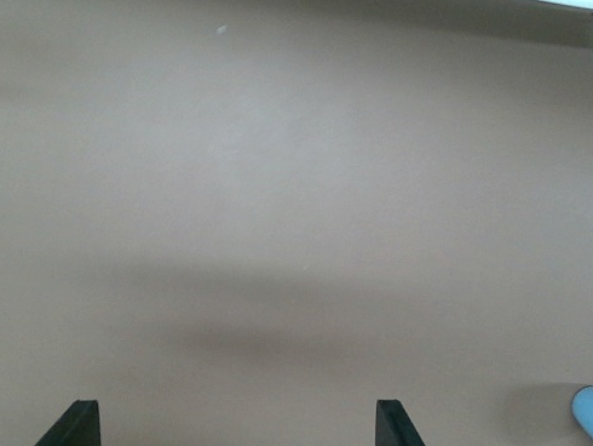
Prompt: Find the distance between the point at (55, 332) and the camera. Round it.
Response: 57 centimetres

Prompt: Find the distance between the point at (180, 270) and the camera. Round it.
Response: 58 centimetres

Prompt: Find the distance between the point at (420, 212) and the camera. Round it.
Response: 59 centimetres

